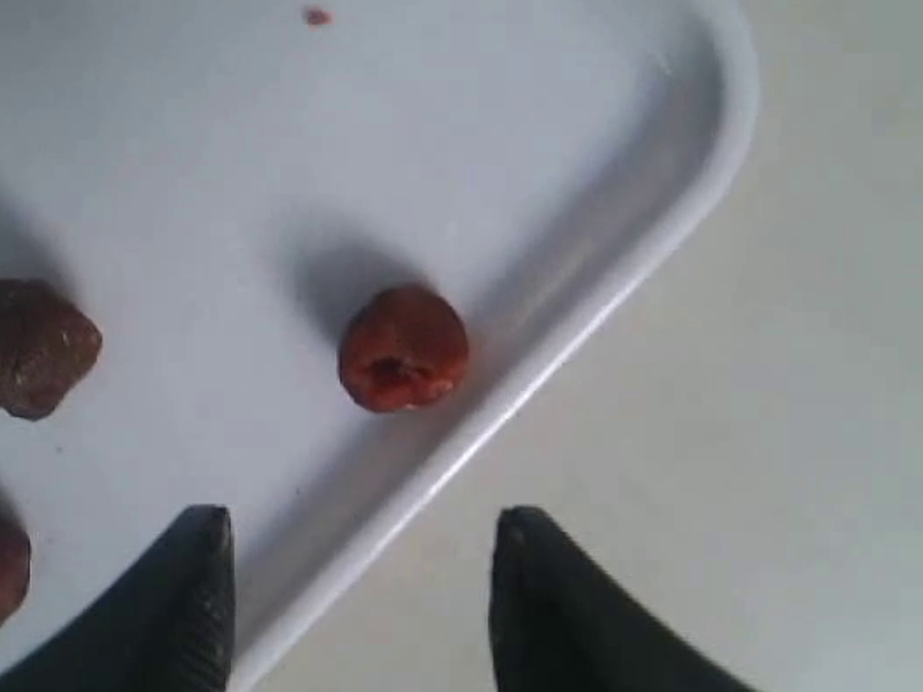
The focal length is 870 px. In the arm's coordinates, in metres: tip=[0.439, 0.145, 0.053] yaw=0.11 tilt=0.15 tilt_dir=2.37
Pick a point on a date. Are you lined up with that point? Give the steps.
Date: at (406, 347)
Spot straight below the gripper: (394, 411)
Gap right in the picture ≈ 0.002 m
Gap up in the picture ≈ 0.019 m
Picture right, in the arm's axes = (cos(yaw), sin(yaw)) = (cos(0.11), sin(0.11)) = (0.994, 0.110)
Picture up, in the arm's axes = (-sin(yaw), cos(yaw)) = (-0.110, 0.994)
Move = gap right × picture right + gap up × picture up = 0.002 × (0.994, 0.110) + 0.019 × (-0.110, 0.994) = (0.000, 0.019) m
Goal = tip + move = (0.439, 0.145) + (0.000, 0.019) = (0.439, 0.164) m
Length of the move = √(0.000² + 0.019²) = 0.019 m
Lined up (within 0.02 m)? 0.019 < 0.02, so yes
